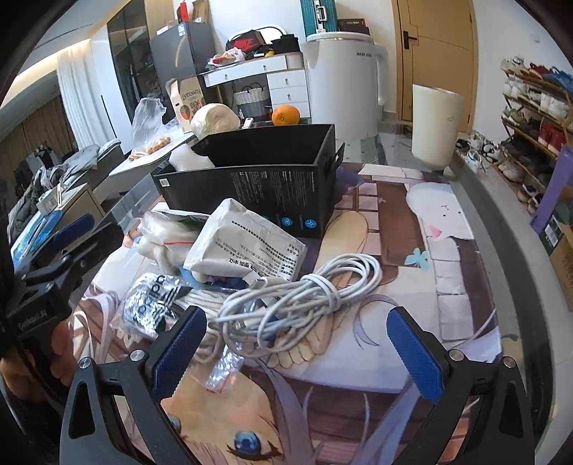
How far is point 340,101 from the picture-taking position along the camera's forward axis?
331 mm

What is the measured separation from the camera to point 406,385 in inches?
4.13

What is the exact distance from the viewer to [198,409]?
0.105 metres

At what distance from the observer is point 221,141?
0.265 meters

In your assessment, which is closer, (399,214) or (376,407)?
(376,407)

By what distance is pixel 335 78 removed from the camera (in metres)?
0.299

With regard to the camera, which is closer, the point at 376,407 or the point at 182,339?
the point at 182,339

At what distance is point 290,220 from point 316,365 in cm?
11.9

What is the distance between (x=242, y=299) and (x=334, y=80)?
38.5cm

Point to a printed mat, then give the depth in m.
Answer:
(448, 258), 0.165 m

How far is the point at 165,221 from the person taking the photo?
163 millimetres

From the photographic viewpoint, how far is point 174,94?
835mm

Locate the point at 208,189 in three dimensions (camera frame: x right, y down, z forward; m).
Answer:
(-0.081, -0.054, 0.185)

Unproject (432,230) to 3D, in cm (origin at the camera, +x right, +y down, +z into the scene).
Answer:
(13.5, -1.7, 19.1)

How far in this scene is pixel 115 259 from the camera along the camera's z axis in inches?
8.53

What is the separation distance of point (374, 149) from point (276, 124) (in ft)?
0.753

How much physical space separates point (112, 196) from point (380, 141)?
79.51 inches

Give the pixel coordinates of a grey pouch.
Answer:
(247, 247)

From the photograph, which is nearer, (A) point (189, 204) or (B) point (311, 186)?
(B) point (311, 186)

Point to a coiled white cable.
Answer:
(304, 297)
